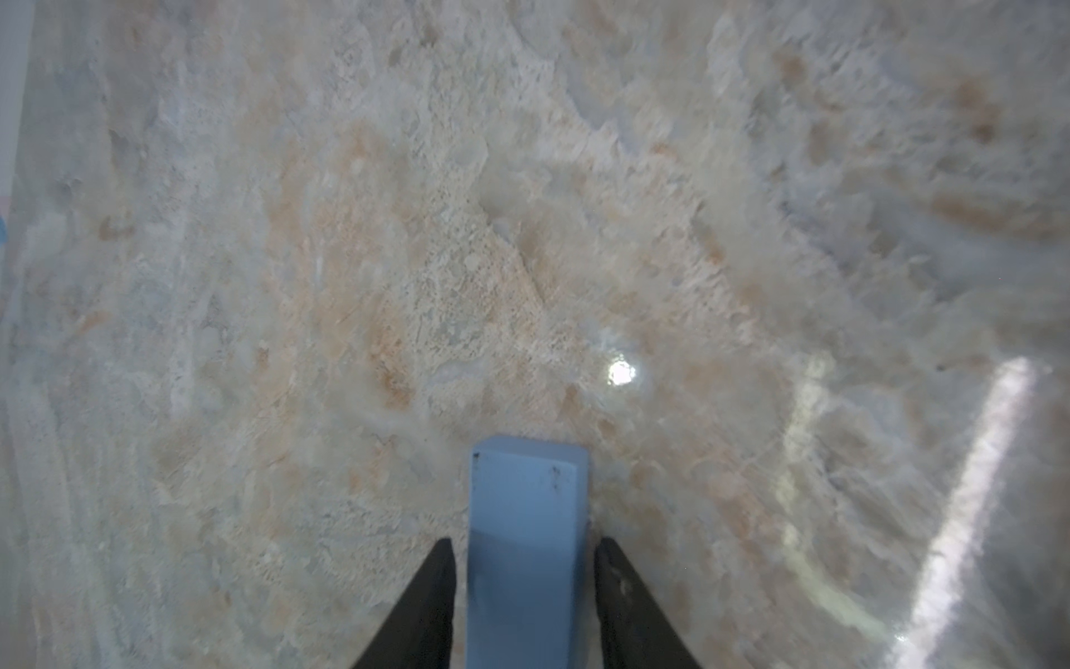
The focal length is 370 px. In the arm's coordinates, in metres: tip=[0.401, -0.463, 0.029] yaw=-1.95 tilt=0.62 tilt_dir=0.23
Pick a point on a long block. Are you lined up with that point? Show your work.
Long block: at (524, 498)
Going straight down, the gripper lands at: (527, 552)
Error right in the image ~ 0.001 m
Error up in the image ~ 0.016 m
Image right, in the arm's axes = (cos(yaw), sin(yaw)) = (cos(-1.95), sin(-1.95)) = (-0.370, -0.929)
Image up, in the arm's axes = (-sin(yaw), cos(yaw)) = (0.929, -0.370)
Move = error right * image right + error up * image up = 0.001 * (-0.370, -0.929) + 0.016 * (0.929, -0.370) = (0.014, -0.007) m
Goal = tip + move = (0.401, -0.463) + (0.014, -0.007) = (0.415, -0.470) m
Length of the move = sqrt(0.014**2 + (-0.007)**2) = 0.016 m
Lined up (within 0.02 m)? 0.016 < 0.02, so yes
